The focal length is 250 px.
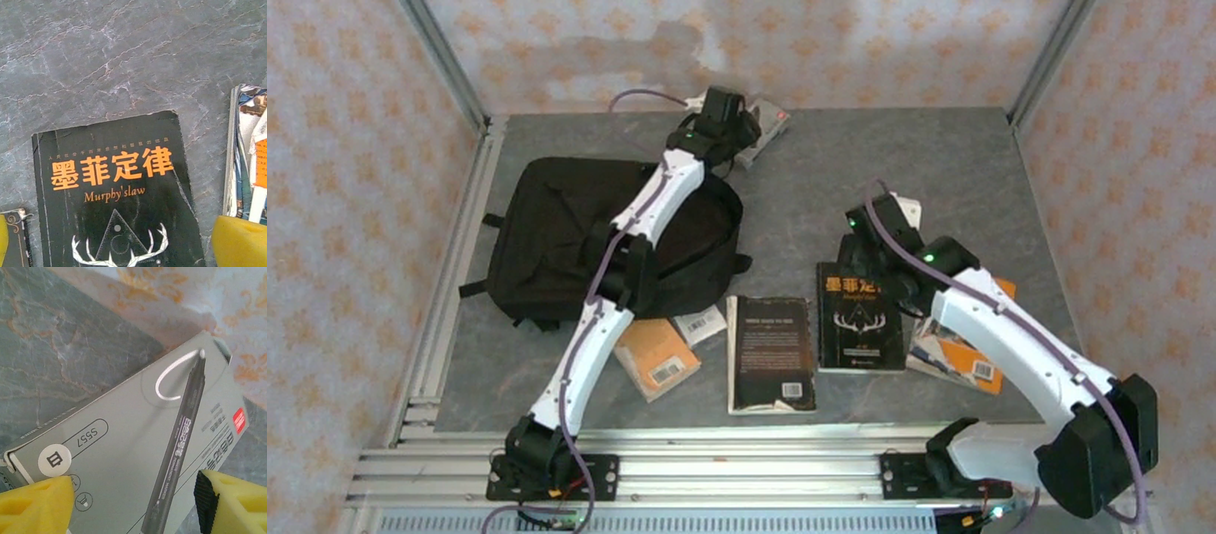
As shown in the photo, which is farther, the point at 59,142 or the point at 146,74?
the point at 146,74

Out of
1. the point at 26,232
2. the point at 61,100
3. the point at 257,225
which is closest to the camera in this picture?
the point at 257,225

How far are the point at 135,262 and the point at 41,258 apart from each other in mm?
91

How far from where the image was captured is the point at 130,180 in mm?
239

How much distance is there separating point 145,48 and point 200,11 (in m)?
0.079

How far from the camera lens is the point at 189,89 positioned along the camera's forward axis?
10.86 inches

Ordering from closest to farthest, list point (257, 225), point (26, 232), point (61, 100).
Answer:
1. point (257, 225)
2. point (26, 232)
3. point (61, 100)

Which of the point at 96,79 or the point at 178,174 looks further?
the point at 96,79

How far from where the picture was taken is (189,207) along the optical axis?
0.234m

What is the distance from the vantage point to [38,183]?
239 mm

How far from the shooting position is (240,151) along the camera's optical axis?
0.809 ft

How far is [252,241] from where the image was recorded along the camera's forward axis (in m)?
0.074

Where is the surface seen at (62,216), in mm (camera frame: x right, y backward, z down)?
(-68, -232, 78)

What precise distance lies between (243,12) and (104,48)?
16.4 cm

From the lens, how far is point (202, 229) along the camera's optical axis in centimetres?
24.9

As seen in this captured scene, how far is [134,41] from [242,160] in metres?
0.169

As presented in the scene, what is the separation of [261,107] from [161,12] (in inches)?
5.97

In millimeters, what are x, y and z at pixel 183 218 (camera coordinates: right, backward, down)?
(46, -233, 77)

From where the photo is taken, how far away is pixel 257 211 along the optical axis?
0.236 metres

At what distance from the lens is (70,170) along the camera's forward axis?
0.787 feet

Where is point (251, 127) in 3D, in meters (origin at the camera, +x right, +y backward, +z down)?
(0.113, -0.251, -0.006)

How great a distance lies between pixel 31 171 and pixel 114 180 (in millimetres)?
90
